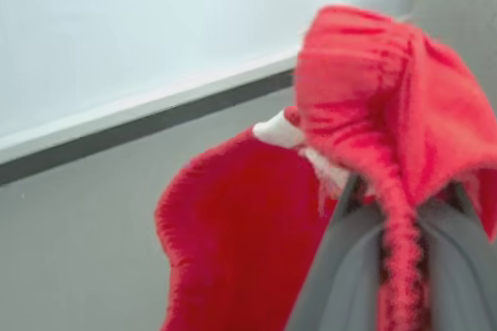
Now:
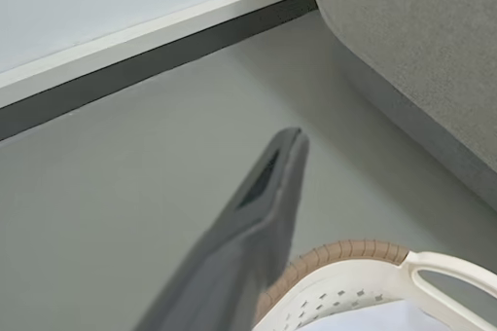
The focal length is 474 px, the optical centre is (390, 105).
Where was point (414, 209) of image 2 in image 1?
hidden
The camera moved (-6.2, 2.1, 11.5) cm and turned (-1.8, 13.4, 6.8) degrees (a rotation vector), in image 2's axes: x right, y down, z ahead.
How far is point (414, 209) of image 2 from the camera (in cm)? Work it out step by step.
In image 1: hidden, so can't triangulate
Estimated depth ≈ 49.8 cm
